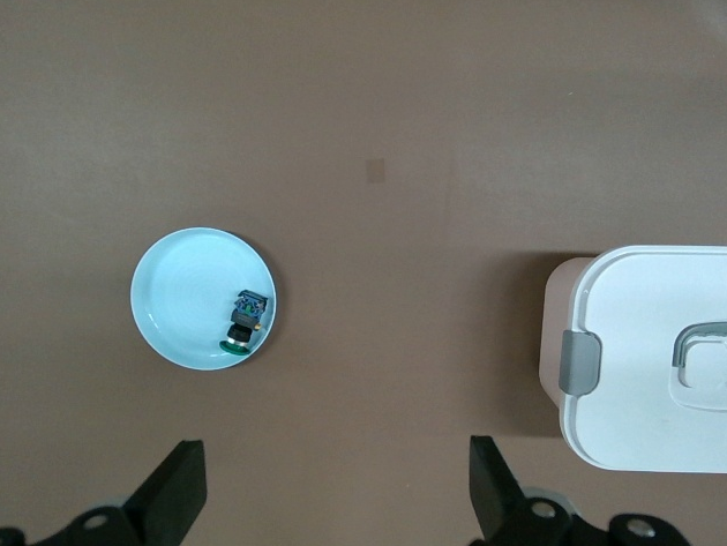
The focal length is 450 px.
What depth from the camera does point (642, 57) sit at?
0.555 metres

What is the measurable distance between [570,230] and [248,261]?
1.378 feet

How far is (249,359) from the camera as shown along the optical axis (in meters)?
0.597

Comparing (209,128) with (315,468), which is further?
(315,468)

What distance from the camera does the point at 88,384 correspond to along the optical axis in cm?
60.1

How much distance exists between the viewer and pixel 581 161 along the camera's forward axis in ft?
1.867

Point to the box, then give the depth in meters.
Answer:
(652, 364), 0.445 meters

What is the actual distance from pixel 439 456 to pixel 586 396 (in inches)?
9.51

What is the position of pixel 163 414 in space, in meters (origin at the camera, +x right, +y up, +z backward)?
(-0.272, -0.193, -0.605)

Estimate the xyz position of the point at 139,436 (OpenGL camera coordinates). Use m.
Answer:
(-0.307, -0.224, -0.609)

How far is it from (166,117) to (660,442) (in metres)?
0.677

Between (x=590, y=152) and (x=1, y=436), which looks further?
(x=1, y=436)

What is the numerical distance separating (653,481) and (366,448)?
16.06 inches

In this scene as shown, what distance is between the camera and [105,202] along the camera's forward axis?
57.4 centimetres

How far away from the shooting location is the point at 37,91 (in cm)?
55.8

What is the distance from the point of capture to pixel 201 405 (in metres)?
0.604

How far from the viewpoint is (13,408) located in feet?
1.981
